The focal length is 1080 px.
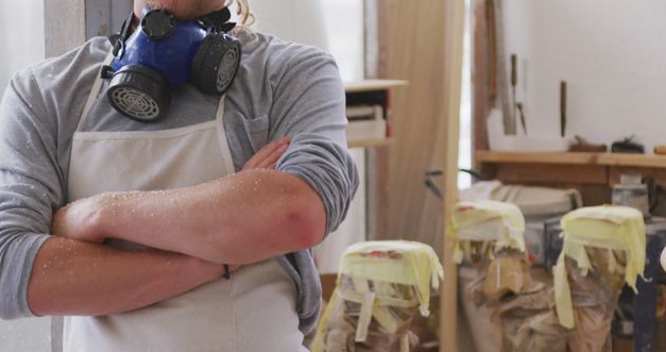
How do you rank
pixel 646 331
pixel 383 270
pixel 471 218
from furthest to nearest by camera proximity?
1. pixel 646 331
2. pixel 471 218
3. pixel 383 270

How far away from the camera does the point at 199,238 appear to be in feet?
5.13

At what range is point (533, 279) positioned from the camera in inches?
137

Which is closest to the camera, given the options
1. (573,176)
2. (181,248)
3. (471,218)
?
(181,248)

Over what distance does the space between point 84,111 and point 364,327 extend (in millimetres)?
1271

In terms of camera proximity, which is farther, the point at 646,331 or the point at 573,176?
the point at 573,176

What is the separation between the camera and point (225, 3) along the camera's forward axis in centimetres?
186

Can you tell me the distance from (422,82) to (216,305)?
12.1ft

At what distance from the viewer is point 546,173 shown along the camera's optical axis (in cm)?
515

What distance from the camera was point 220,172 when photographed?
5.60ft

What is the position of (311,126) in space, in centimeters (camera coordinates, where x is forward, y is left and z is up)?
(170, 3, 8)

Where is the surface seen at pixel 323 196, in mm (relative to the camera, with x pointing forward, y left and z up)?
(1610, 14, -30)

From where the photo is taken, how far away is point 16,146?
1.71 meters

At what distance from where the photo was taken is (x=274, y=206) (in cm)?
155

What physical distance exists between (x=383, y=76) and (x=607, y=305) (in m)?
2.03

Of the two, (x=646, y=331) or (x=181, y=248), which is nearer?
(x=181, y=248)

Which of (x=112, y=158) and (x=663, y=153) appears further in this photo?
(x=663, y=153)

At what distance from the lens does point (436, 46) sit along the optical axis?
5257 millimetres

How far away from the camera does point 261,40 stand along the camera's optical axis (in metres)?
1.86

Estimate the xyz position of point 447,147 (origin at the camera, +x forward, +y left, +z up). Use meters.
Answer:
(4.35, -0.46, 0.12)

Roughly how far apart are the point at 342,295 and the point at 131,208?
1.37 m

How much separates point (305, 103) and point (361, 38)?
3.36 m

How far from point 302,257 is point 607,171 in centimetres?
344
